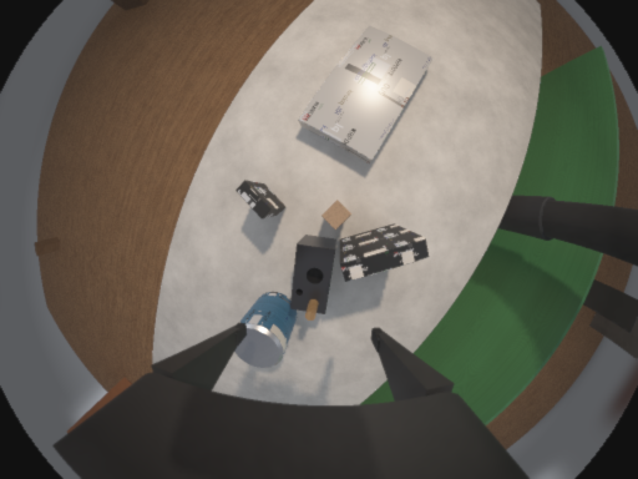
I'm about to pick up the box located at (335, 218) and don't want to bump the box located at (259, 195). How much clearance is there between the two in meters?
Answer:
0.06 m
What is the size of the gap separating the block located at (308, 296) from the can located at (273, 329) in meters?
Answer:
0.02 m
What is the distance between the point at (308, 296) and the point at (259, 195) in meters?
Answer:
0.14 m
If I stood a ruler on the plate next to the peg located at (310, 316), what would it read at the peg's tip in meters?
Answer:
0.03 m
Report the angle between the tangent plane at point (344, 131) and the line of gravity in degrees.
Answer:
90°
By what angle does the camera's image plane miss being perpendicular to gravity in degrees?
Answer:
11°
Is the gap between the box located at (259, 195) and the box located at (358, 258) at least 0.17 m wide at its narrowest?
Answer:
No
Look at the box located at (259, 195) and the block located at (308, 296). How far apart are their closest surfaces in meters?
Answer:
0.05 m
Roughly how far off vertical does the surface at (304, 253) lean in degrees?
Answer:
90°
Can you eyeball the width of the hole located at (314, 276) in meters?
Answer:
0.02 m
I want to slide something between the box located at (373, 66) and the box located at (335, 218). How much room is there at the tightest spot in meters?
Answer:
0.07 m
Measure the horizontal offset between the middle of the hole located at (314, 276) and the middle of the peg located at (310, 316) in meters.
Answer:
0.04 m
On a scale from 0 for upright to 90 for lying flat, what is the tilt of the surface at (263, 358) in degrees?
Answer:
90°
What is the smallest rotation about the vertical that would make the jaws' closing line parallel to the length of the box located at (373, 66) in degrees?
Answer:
60°
